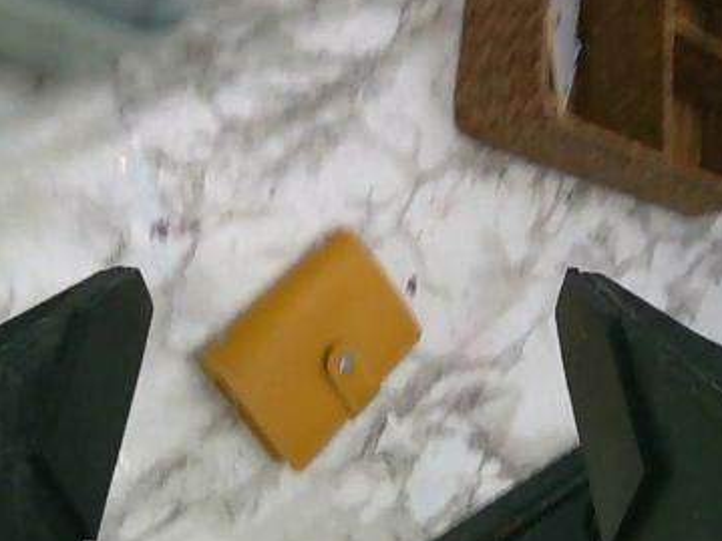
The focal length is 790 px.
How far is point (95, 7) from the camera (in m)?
0.257
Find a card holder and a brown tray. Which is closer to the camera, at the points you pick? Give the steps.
Card holder: pixel (314, 346), depth ~ 39.5 cm
Brown tray: pixel (521, 1), depth ~ 46.5 cm
Depths: 39.5 < 46.5
Answer: card holder
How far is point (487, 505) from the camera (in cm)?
47.5
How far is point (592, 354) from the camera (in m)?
0.132
